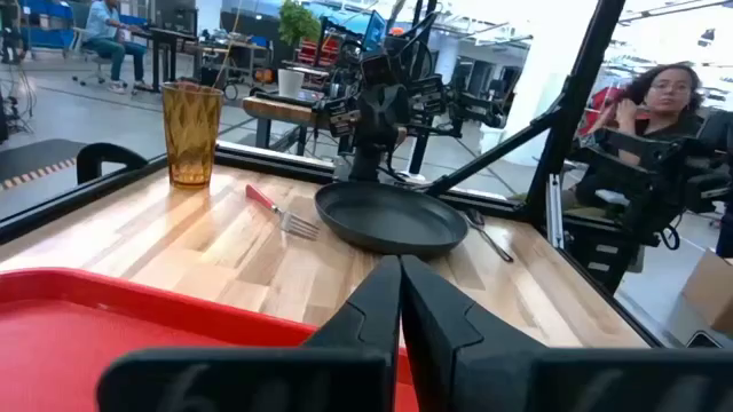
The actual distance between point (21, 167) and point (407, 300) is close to 3.6 m.
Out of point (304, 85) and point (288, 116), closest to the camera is point (288, 116).
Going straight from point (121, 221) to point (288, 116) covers 1.4 m.
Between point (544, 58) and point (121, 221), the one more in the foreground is point (121, 221).
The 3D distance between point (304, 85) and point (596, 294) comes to 1.8 m.
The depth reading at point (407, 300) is 0.1 m.
